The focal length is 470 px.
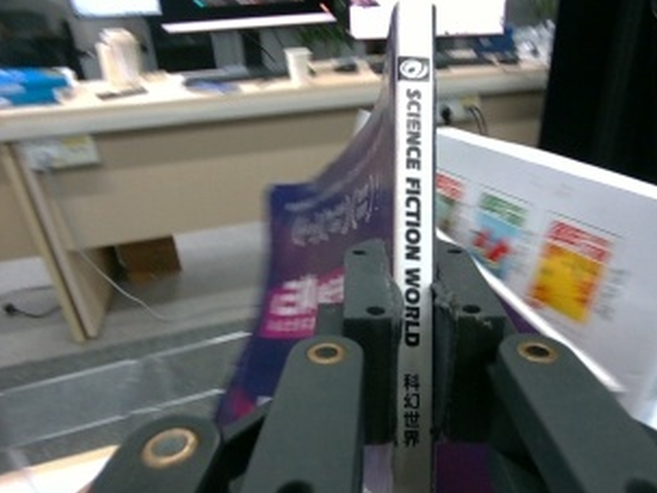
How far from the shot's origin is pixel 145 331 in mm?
1616

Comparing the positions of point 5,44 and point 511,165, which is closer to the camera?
point 511,165

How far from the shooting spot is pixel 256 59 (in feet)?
5.933

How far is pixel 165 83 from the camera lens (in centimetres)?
157.3

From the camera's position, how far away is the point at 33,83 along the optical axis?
1.374 metres

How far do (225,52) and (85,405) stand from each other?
149.33 inches

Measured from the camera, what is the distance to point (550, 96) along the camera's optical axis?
1.275 m

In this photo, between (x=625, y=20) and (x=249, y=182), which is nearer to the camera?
(x=625, y=20)

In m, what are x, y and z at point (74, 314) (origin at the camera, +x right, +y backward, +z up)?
(-0.810, -1.556, -0.218)

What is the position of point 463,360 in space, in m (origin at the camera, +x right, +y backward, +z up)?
(0.023, -0.077, -0.019)

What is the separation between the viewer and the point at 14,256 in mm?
1439

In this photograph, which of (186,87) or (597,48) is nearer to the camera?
(597,48)

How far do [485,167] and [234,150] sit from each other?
4.356ft

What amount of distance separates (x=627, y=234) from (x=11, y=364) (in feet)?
5.870

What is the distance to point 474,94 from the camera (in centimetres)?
149.4

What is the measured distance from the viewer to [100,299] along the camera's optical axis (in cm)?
169.3

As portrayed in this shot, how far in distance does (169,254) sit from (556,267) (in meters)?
1.921
